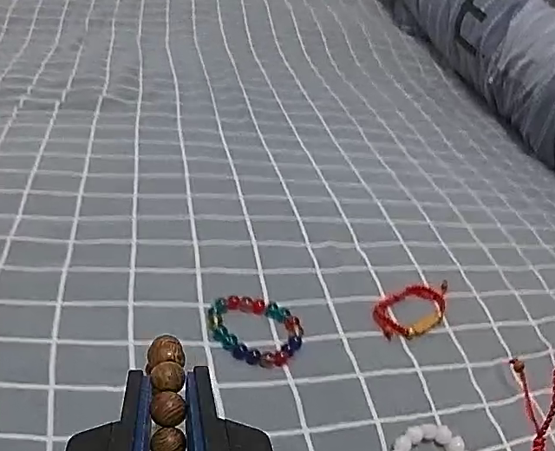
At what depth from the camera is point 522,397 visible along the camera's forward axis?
36.3 cm

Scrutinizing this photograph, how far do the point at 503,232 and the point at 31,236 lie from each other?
478 millimetres

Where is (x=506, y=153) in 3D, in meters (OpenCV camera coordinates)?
(0.370, -0.116, 0.792)

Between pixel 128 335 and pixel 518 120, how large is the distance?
2.495 ft

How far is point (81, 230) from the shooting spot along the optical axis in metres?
0.411

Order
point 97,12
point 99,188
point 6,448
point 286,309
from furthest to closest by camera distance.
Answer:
1. point 97,12
2. point 99,188
3. point 286,309
4. point 6,448

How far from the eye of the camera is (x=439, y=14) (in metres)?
0.973

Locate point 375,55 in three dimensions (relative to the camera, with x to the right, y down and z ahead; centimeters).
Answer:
(19.7, -32.4, 97.9)

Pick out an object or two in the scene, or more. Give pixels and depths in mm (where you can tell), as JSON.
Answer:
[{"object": "multicoloured glass bead bracelet", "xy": [253, 332]}, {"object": "gold tube", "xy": [410, 311], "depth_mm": 411}, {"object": "bed", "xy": [84, 111], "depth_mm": 596}, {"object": "wooden bead bracelet", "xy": [166, 437]}]

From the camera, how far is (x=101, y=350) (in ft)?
1.024

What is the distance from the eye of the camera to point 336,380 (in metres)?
0.338

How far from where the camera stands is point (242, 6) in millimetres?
996

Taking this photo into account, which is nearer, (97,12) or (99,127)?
(99,127)

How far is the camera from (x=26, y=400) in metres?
0.267

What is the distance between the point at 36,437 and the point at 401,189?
460 mm

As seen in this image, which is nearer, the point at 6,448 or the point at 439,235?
the point at 6,448

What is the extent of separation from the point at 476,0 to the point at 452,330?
71.8cm

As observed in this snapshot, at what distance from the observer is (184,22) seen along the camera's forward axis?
0.906m
